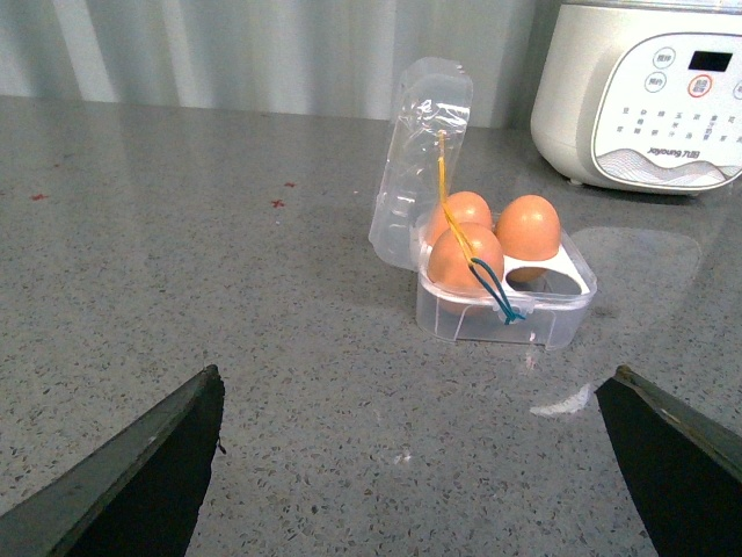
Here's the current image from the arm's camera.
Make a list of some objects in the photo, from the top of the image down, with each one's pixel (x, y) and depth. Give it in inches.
- white rice cooker: [632, 94], 16.0 in
- brown egg: [466, 207], 11.2 in
- brown egg: [529, 229], 11.2 in
- brown egg: [448, 265], 10.1 in
- clear plastic egg carton: [553, 306], 9.9 in

